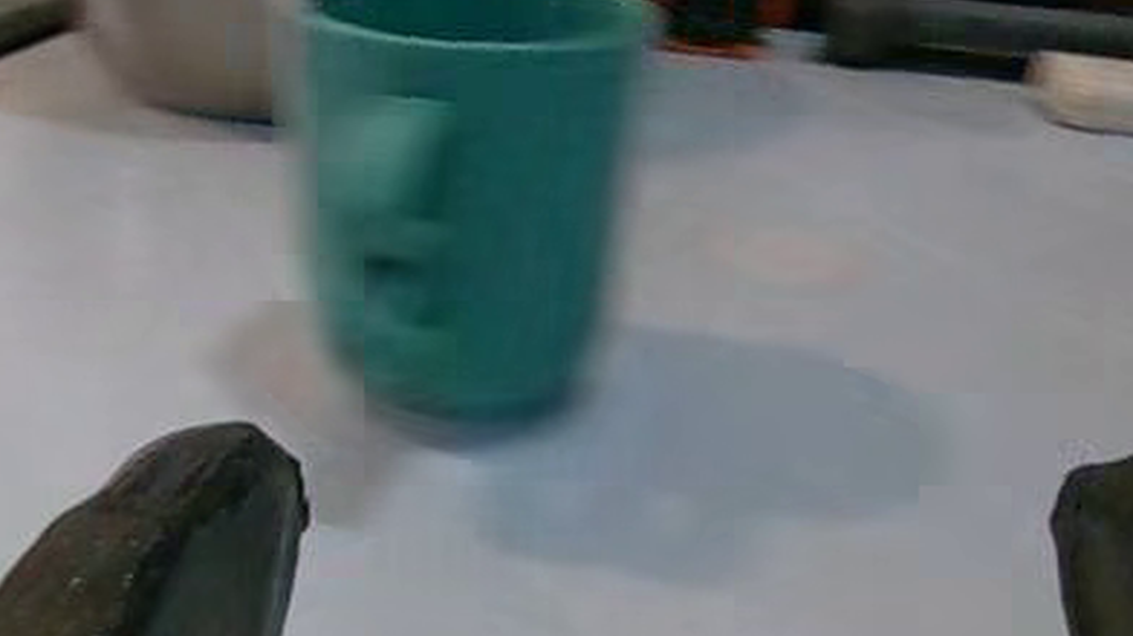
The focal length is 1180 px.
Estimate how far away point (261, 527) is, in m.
0.091
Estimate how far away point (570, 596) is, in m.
0.236
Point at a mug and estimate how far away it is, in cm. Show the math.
Location: (466, 180)
Opposite edges: (301, 172), (613, 217)
Span in the image = sqrt((613 - 301)^2 + (217 - 172)^2) = 315 px
Physical span ≈ 6.9 cm
Depth = focal length * physical span / span in the image = 1180 * 6.9 / 315 = 25.8 cm
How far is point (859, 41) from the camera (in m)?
0.644
